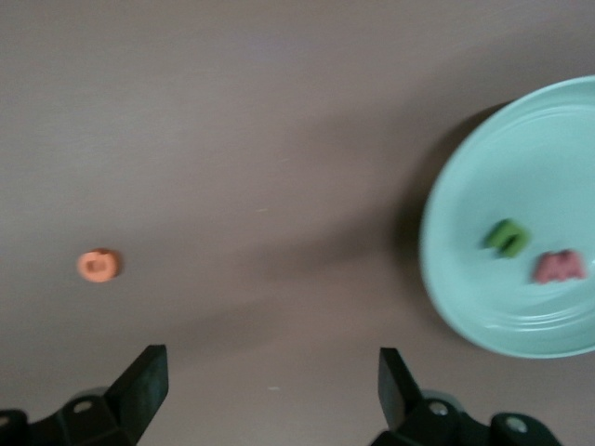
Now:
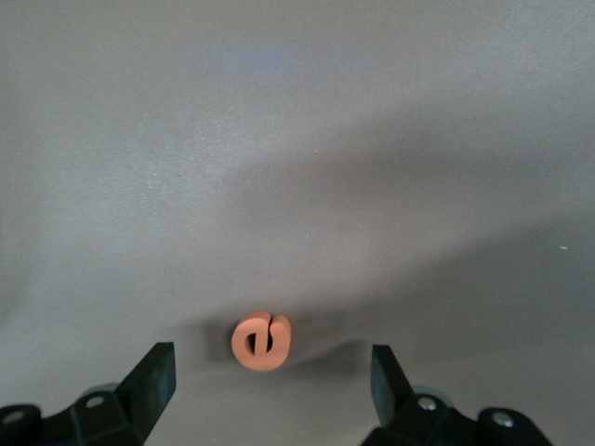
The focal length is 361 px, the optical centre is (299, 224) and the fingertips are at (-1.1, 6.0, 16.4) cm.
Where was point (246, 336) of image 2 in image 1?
[86, 262]
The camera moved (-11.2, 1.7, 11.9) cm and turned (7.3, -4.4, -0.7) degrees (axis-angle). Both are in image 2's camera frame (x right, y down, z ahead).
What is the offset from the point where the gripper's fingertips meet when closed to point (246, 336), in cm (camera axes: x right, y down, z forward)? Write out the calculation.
Same point in image 1: (86, 262)
Lens distortion: small
Without the rotation = (86, 262) rotated by (-7.3, 4.4, 0.7) degrees = (117, 304)
Disparity in x = 117 - 246 = -129 px
Pixels from centre = 117 - 299 = -182 px
Depth = (focal length * move right - pixels from centre * move ahead) / disparity = (361 * (-11.2) - (-182) * 11.9) / (-129) = (-4043.2 - (-2165.8)) / (-129) = -1877.4 / (-129) = 14.6 cm
Right of the camera = (x - centre x) * depth / focal length = (246 - 299) * 14.6 / 361 = -2.1 cm
Down from the camera = (y - centre y) * depth / focal length = (336 - 224) * 14.6 / 361 = 4.5 cm
From the fingertips = (right, down, depth) - fingertips = (-2.1, 4.5, 14.6) - (-1.1, 6.0, 16.4) = (-1.0, -1.5, -1.8) cm
If I closed now, would that point be between the fingertips? maybe
